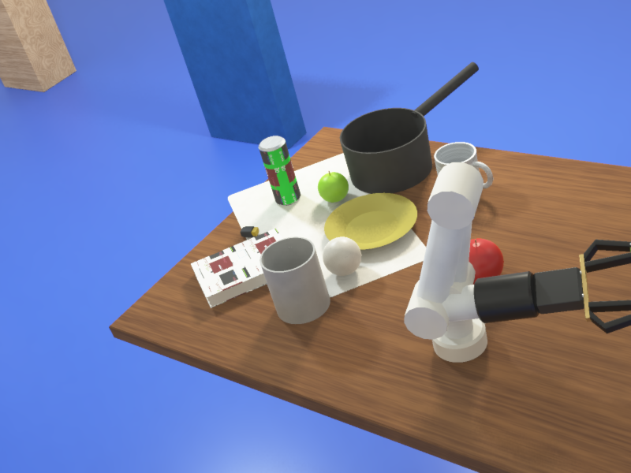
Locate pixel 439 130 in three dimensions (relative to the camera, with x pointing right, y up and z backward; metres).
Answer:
(0.445, 0.380, -3.073)

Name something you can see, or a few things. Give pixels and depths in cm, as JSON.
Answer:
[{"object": "book", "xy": [233, 269], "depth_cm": 152.5}, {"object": "can", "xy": [279, 170], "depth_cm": 164.7}]

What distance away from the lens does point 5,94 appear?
4361 millimetres

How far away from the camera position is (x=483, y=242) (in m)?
1.35

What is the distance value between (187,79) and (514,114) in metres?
1.63

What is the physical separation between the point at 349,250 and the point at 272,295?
153mm

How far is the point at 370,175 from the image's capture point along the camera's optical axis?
163.2cm

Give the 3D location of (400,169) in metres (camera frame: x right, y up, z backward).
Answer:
(0.160, 0.127, -1.616)

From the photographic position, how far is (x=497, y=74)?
331.1cm

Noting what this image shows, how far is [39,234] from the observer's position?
3.14 metres

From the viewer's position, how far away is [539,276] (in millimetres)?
1145

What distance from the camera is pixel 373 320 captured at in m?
1.37

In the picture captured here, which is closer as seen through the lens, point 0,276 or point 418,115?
point 418,115

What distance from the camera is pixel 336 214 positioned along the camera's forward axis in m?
1.60

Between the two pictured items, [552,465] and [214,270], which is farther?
[214,270]

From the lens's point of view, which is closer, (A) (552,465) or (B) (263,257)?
(A) (552,465)

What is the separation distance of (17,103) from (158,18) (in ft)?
3.19

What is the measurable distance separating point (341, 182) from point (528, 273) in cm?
56.7
